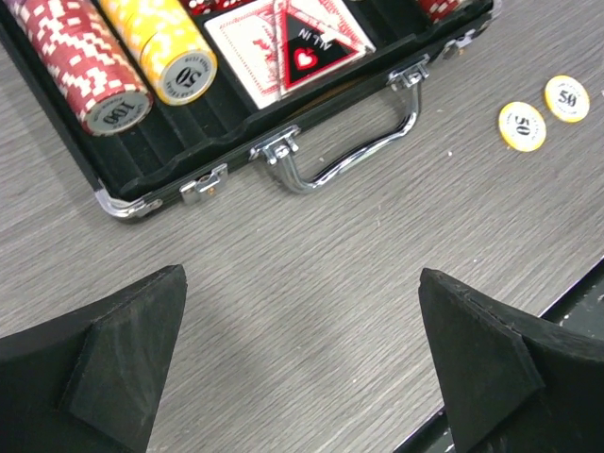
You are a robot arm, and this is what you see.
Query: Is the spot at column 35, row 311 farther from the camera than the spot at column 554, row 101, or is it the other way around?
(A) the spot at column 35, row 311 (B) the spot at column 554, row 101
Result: B
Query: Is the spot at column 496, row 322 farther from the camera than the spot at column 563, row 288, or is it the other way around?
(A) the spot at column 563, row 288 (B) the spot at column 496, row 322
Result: A
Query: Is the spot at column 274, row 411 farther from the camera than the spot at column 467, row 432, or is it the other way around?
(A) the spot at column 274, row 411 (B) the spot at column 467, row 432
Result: A
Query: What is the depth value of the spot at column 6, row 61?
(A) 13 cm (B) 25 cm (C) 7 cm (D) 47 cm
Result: B
